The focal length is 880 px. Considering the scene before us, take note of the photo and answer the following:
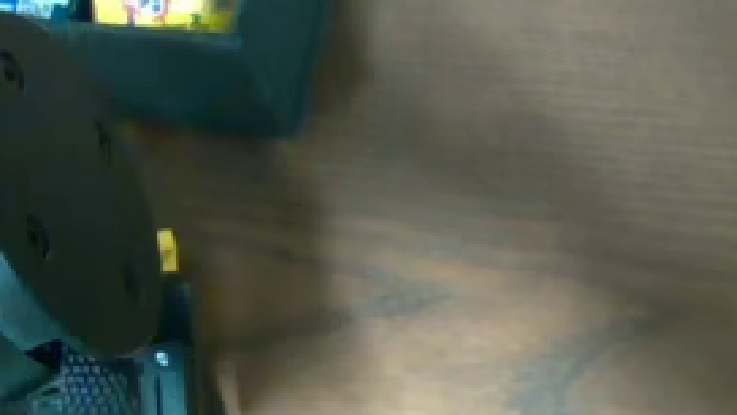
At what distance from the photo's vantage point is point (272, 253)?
0.348 meters

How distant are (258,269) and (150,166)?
2.59 inches

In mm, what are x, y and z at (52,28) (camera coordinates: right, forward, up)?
(-106, 306, 61)

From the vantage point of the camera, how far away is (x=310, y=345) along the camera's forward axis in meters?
0.333

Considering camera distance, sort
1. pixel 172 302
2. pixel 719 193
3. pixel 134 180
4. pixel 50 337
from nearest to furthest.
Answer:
pixel 50 337 → pixel 134 180 → pixel 172 302 → pixel 719 193

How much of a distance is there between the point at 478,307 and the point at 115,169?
0.635ft

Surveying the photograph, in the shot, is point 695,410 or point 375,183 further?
point 375,183

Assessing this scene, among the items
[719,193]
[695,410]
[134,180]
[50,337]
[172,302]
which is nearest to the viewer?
[50,337]

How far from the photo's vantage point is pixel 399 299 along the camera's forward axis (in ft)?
1.094

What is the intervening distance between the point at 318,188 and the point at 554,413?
0.410 ft

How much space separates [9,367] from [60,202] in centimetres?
2.4

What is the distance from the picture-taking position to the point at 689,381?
30.7 centimetres

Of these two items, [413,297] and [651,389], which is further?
[413,297]

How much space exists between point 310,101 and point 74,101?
21.9 cm

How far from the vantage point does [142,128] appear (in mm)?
375

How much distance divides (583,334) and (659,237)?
0.048 meters

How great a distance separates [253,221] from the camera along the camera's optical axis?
13.92 inches

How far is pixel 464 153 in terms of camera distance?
1.149 feet

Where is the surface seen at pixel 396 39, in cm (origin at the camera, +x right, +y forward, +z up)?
(1.3, 37.3, 7.2)

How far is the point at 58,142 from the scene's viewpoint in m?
0.141

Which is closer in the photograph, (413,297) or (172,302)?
(172,302)

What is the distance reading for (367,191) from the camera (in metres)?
0.351

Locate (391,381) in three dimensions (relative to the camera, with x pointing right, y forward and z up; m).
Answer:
(0.009, 0.323, -0.062)
